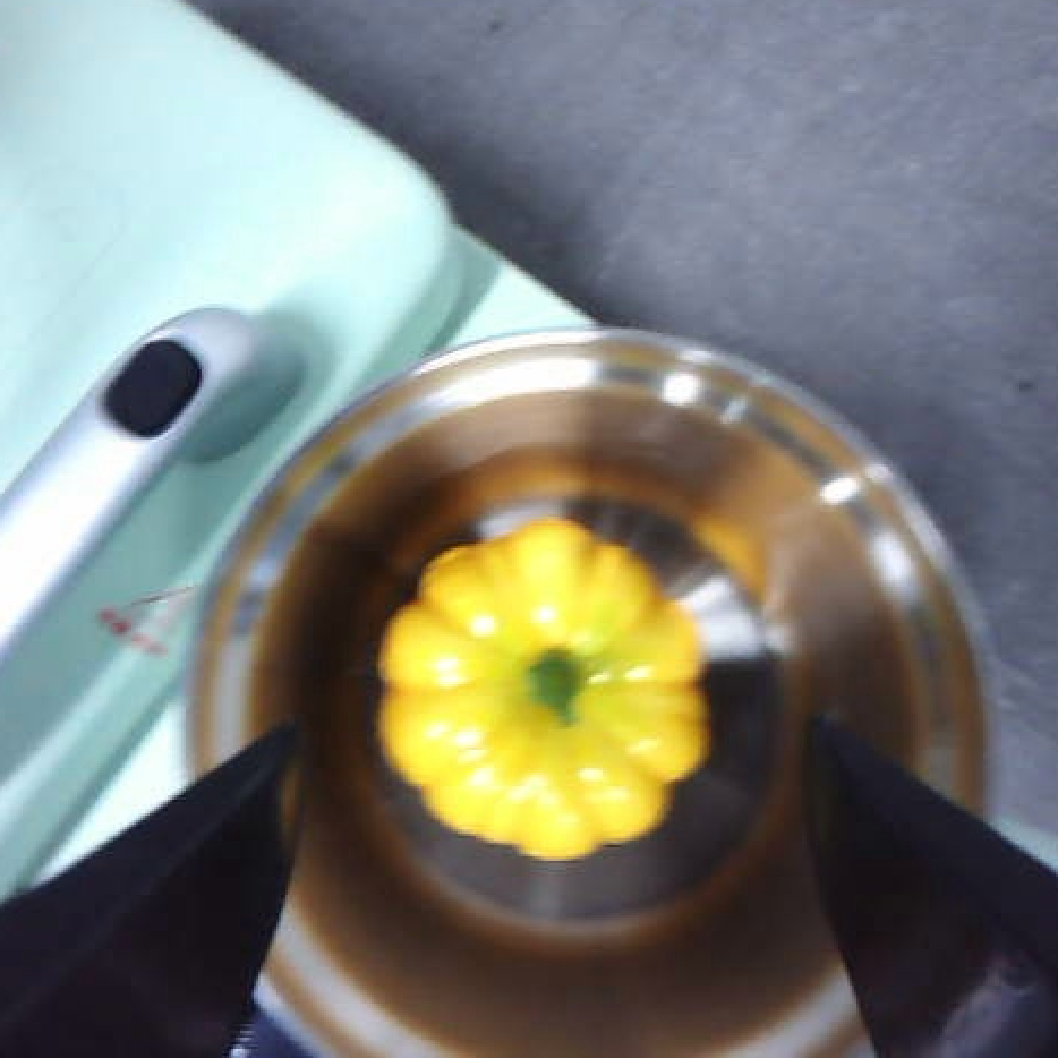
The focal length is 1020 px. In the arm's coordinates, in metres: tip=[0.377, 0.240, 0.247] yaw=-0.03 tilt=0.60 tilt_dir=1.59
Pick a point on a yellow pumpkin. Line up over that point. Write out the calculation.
Yellow pumpkin: pixel (542, 687)
Spot straight below the gripper: (564, 752)
Offset right in the picture ≈ -0.005 m
Offset up in the picture ≈ 0.014 m
Picture right, in the arm's axes = (cos(yaw), sin(yaw)) = (cos(-0.03), sin(-0.03)) = (1.000, -0.030)
Picture up, in the arm's axes = (-sin(yaw), cos(yaw)) = (0.030, 1.000)
Move = offset right × picture right + offset up × picture up = -0.005 × (1.000, -0.030) + 0.014 × (0.030, 1.000) = (-0.005, 0.014) m
Target = tip + move = (0.377, 0.240) + (-0.005, 0.014) = (0.372, 0.254) m
Distance to move = √((-0.005)² + 0.014²) = 0.015 m
Lined up already (within 0.02 m)? 0.015 < 0.02, so yes
